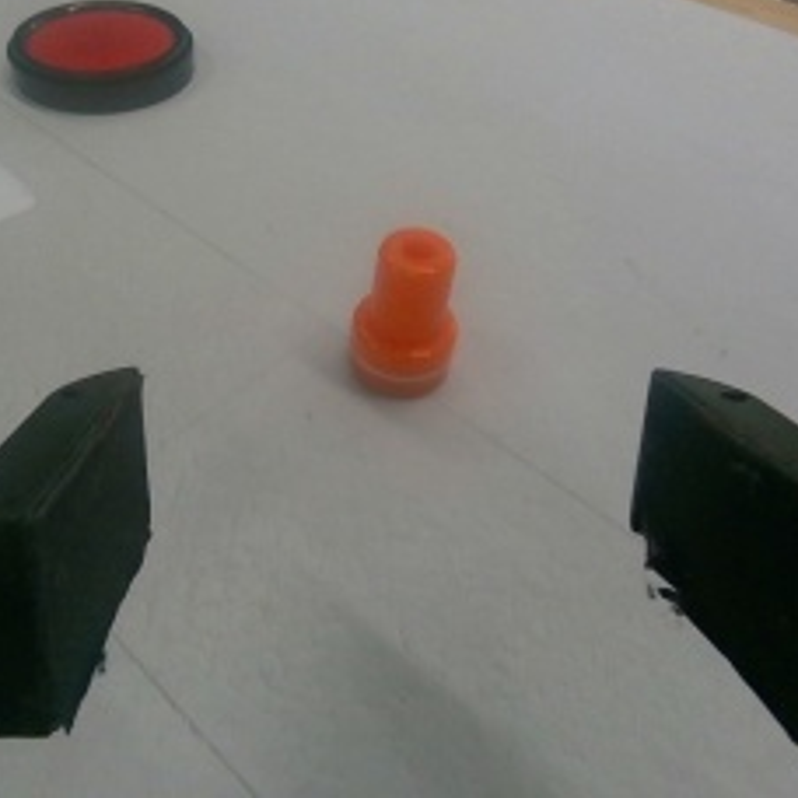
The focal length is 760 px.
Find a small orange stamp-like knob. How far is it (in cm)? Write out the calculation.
Pixel: (407, 313)
Edges: (404, 229), (404, 397)
Size in pixels = 397 − 229 = 168 px
Real size ≈ 4.0 cm
Depth = focal length × real size ÷ size in pixels = 760 × 4.0 ÷ 168 = 18.1 cm
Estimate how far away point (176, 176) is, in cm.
25.0
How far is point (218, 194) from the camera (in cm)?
24.3
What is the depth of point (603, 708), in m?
0.140
